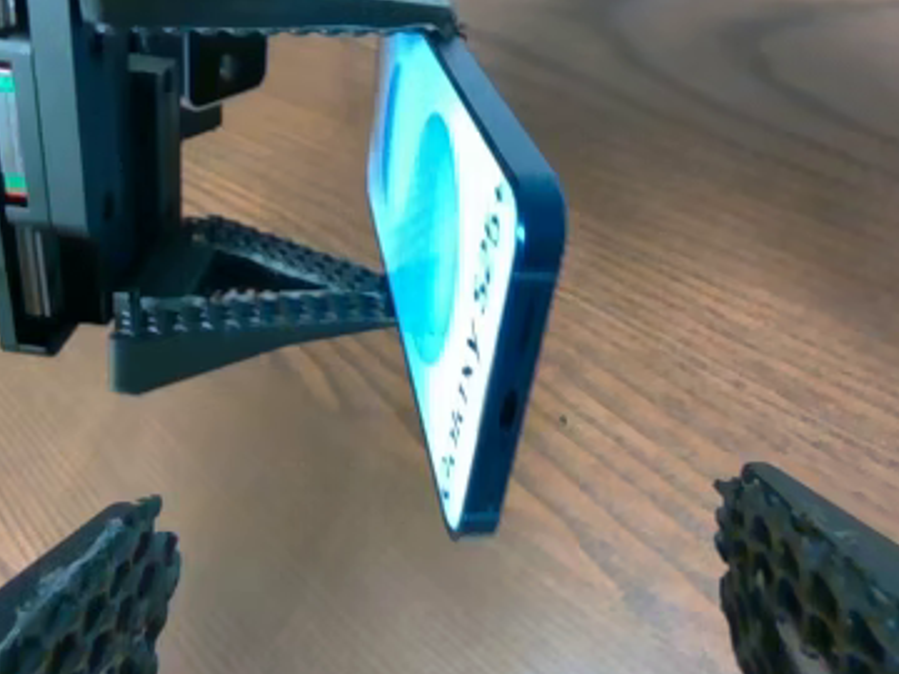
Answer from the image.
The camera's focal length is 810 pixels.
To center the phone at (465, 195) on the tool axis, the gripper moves 0.009 m to the right and 0.020 m up.
